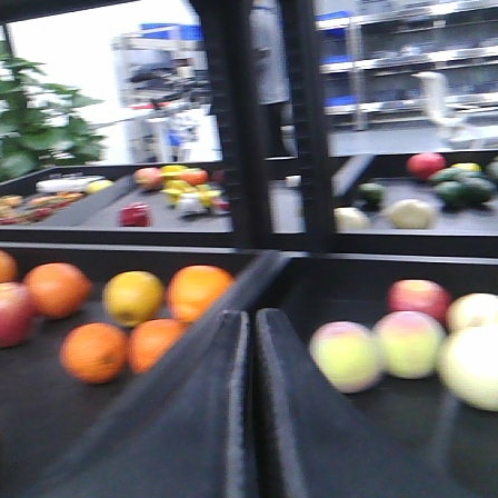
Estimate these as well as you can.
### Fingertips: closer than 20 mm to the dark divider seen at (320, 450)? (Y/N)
N.

